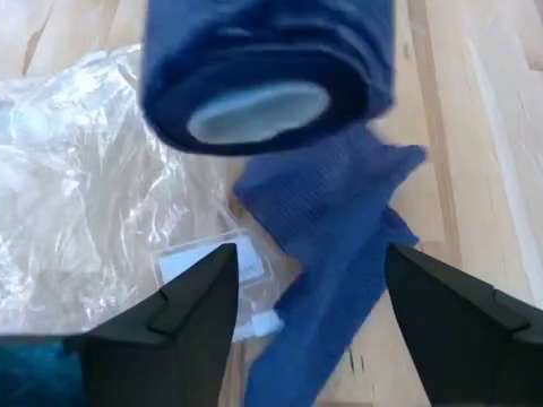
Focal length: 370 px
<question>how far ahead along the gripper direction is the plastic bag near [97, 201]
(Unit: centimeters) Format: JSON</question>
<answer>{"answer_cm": 9.1}</answer>
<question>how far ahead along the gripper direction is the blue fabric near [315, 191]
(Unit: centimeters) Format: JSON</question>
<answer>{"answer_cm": 10.2}</answer>
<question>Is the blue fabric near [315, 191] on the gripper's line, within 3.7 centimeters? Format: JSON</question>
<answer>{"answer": true}</answer>
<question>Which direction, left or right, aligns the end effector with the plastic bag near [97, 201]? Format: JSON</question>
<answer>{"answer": "left"}</answer>
